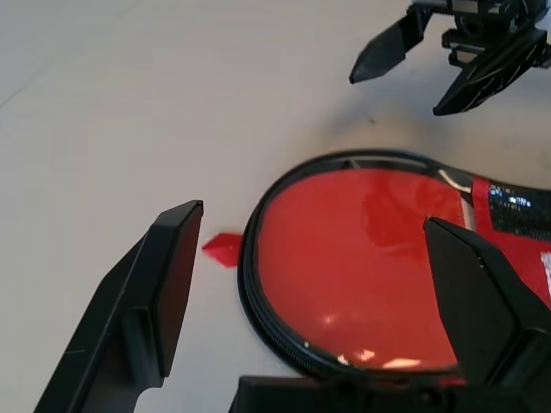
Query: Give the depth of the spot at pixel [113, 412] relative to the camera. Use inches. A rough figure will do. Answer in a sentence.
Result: It's roughly 3 inches from the lens.
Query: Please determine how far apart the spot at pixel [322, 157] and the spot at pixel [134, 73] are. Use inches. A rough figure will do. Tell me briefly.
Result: approx 9 inches
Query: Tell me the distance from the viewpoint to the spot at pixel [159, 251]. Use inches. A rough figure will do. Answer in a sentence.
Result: The spot at pixel [159, 251] sits about 4 inches away.
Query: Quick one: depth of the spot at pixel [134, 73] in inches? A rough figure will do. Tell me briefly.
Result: Somewhere near 16 inches.
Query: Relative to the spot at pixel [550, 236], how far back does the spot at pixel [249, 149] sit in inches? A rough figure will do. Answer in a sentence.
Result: It's 3 inches deeper.
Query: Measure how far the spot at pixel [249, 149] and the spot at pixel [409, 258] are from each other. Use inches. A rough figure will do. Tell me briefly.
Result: Just about 6 inches.
